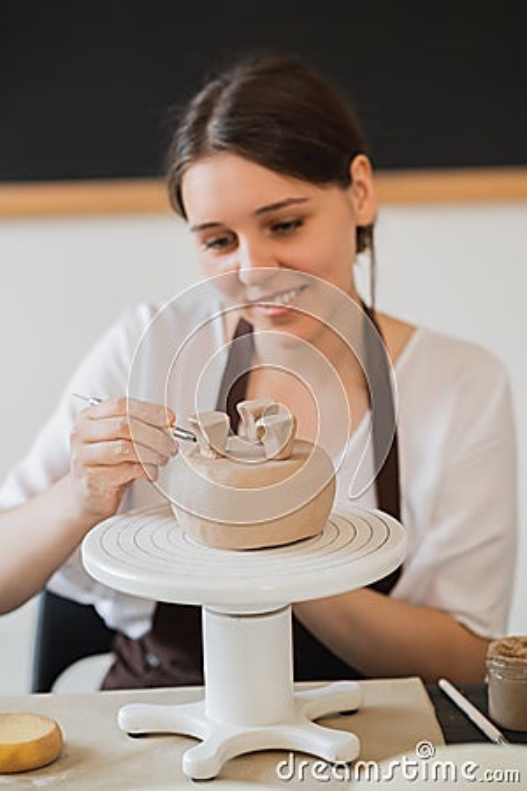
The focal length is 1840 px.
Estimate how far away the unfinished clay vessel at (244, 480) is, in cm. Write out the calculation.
Endpoints: (171, 504), (333, 504)
Real size: about 10.8 cm
Apparent size = 333 - 171 = 162 px
Depth = focal length * real size / apparent size = 1840 * 10.8 / 162 = 122.7 cm
